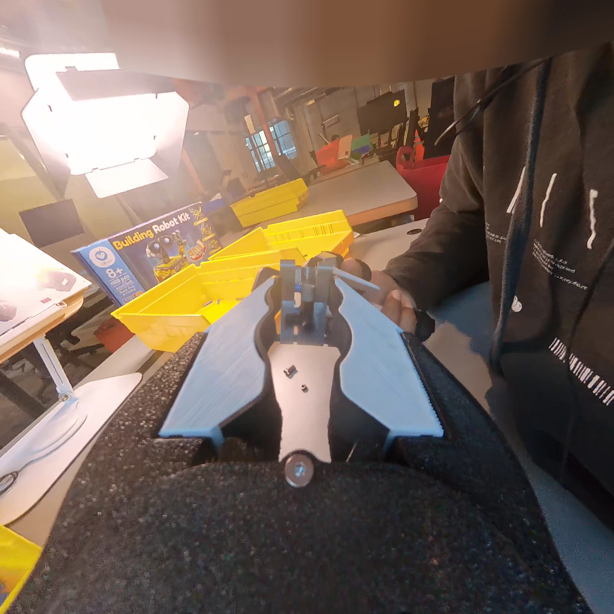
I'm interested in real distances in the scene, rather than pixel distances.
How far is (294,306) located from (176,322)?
0.32 meters

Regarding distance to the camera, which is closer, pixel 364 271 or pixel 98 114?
pixel 364 271

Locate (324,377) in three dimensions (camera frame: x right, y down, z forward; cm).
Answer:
(2.1, 8.8, 32.1)

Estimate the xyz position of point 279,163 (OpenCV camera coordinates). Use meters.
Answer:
(-0.350, -1.840, 3.297)

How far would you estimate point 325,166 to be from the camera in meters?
3.17

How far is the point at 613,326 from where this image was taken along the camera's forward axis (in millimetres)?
133

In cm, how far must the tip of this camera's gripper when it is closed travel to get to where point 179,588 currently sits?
12.9

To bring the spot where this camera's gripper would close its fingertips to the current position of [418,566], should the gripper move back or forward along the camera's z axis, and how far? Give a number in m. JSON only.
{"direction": "back", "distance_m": 0.112}

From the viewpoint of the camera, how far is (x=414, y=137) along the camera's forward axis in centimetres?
289.3

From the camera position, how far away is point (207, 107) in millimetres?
4424

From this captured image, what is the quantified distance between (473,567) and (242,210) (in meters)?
1.18

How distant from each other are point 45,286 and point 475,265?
65.0 cm

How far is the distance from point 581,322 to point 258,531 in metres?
0.20

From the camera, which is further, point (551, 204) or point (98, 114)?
point (98, 114)

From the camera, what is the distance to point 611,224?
129 millimetres

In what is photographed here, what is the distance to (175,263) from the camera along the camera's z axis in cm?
69.4

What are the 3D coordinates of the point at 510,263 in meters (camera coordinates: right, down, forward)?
(0.157, -0.033, 0.199)

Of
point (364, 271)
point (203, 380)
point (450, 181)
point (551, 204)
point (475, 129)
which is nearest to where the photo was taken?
point (203, 380)

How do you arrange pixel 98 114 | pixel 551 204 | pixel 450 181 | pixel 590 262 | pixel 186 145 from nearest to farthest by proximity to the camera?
pixel 590 262
pixel 551 204
pixel 450 181
pixel 98 114
pixel 186 145

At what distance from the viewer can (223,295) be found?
638 millimetres

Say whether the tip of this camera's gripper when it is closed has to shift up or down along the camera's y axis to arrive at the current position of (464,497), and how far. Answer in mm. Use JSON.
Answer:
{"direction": "down", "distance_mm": 53}

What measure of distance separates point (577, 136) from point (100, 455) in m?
0.25

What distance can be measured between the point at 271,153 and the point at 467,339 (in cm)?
547.4

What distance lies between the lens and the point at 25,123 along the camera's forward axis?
40.4 cm

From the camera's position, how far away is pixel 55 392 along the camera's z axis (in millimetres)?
1814

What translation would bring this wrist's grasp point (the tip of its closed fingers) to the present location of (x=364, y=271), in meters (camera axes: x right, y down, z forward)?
(0.052, -0.018, 0.079)

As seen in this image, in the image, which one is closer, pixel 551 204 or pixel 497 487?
pixel 497 487
